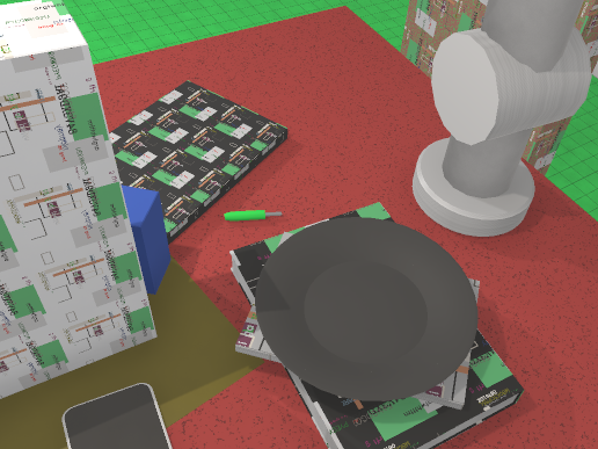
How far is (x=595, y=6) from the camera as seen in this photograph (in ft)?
4.131

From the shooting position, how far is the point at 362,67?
886 millimetres

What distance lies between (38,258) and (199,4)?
2.119 meters

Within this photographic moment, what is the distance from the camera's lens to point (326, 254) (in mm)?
591

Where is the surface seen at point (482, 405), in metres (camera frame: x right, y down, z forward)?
(0.155, 0.153, 0.509)

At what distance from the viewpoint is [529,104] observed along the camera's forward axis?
55.9 cm

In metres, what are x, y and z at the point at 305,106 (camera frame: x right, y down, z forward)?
(0.010, -0.152, 0.818)

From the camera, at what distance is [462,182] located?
0.664 metres

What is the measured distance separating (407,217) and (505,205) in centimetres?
10.9

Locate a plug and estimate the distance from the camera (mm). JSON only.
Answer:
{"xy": [249, 215], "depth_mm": 671}

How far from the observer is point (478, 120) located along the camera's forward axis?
1.888ft

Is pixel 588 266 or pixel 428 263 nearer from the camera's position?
pixel 428 263

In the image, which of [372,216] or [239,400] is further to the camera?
[372,216]

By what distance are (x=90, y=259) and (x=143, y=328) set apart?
10.9cm

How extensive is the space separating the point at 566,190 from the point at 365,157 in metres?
1.278

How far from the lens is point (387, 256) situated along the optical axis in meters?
0.594

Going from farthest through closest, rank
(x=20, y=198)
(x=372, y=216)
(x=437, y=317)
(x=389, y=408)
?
(x=372, y=216)
(x=437, y=317)
(x=389, y=408)
(x=20, y=198)

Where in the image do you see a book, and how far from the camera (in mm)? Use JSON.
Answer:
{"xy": [191, 151], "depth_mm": 724}

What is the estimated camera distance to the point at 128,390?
532 mm

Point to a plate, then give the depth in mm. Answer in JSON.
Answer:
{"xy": [366, 309], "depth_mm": 556}
